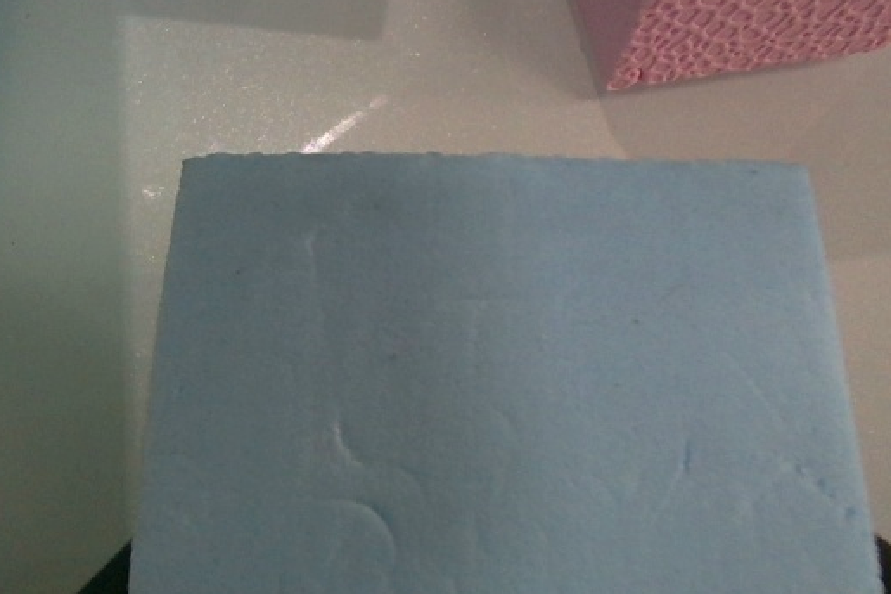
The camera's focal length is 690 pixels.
How distant is the pale blue block at pixel (502, 430) from the gripper fingertips? (in centimetres) A rough figure will do. Write numbers in words. Five centimetres
